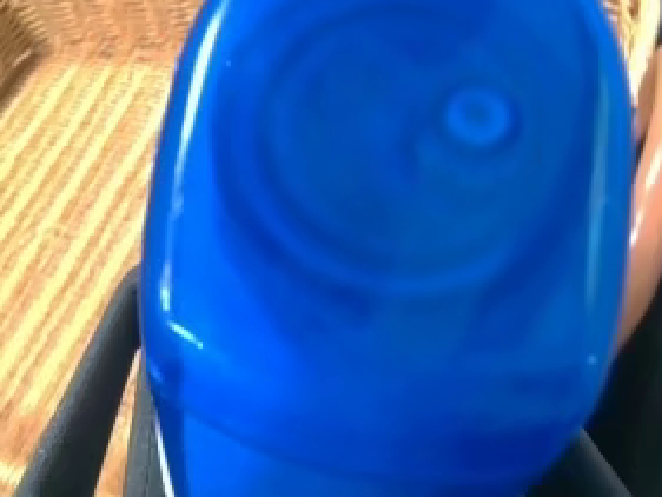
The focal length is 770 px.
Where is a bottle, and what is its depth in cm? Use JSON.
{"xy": [385, 248], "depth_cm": 6.2}
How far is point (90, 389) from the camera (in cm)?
10.6
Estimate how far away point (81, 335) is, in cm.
38.3
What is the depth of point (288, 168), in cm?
6.3
